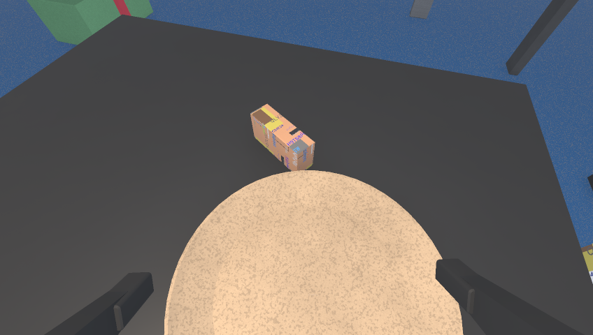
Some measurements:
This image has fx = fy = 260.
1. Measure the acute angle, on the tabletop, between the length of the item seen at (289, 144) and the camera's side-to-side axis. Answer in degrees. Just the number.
48
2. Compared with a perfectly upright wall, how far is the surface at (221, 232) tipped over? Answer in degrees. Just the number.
56
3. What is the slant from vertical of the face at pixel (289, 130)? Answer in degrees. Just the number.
90
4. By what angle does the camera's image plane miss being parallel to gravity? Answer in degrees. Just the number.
55
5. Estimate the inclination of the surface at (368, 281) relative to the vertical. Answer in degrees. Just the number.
90
